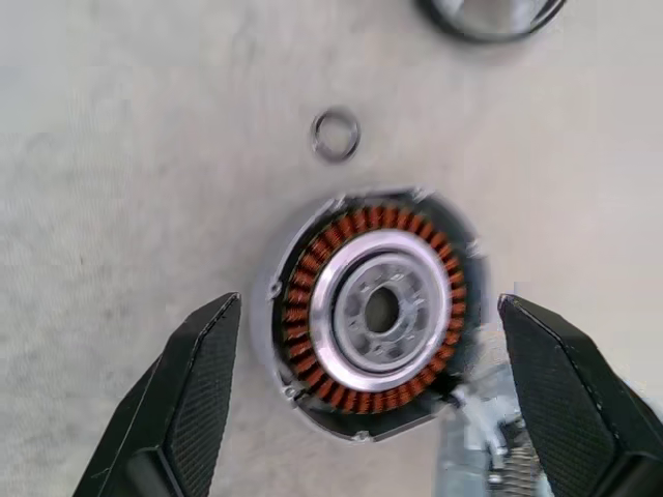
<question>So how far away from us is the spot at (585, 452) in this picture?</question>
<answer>approx. 6.8 cm</answer>
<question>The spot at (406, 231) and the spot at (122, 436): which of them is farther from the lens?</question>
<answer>the spot at (406, 231)</answer>
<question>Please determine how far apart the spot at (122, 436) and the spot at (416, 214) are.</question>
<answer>approx. 11.9 cm</answer>
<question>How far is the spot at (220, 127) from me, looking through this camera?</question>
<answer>approx. 14.1 cm</answer>
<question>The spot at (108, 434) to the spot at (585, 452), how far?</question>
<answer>approx. 7.8 cm</answer>
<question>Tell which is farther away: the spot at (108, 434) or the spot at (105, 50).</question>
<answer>the spot at (105, 50)</answer>
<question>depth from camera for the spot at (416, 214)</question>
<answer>approx. 15.3 cm</answer>
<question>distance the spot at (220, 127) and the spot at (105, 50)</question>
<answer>approx. 4.1 cm</answer>
